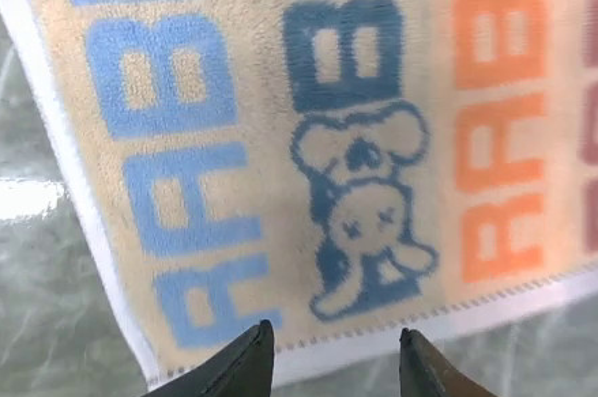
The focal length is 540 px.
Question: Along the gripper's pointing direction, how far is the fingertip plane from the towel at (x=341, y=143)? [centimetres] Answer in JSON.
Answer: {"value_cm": 8.3}

